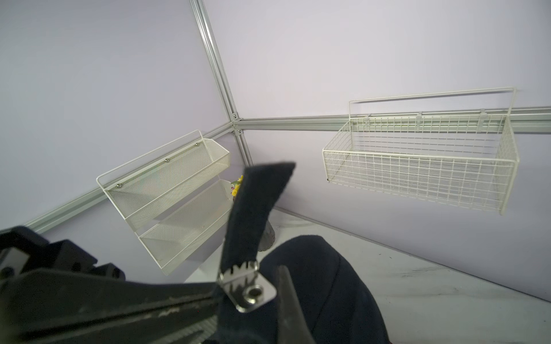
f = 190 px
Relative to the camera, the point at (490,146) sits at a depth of 35.7cm.
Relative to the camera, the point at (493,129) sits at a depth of 33.7cm.
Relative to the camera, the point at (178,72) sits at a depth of 64.2cm.
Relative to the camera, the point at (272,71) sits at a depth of 59.1cm.
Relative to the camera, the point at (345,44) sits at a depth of 43.2cm.
